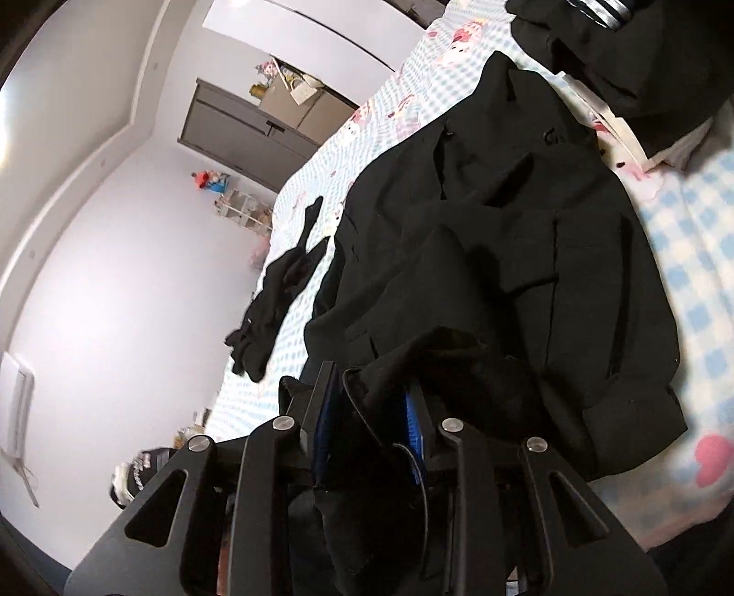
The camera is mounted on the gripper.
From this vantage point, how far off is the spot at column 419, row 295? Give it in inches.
Its depth is about 9.3 inches.
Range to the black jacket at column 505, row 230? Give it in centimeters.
22.0 centimeters.
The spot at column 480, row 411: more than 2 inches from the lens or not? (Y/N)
Y.
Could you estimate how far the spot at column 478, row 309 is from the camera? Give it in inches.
It's roughly 7.5 inches from the lens.
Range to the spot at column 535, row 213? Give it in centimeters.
20.0 centimeters or so.
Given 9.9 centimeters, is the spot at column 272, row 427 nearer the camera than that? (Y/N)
Y.
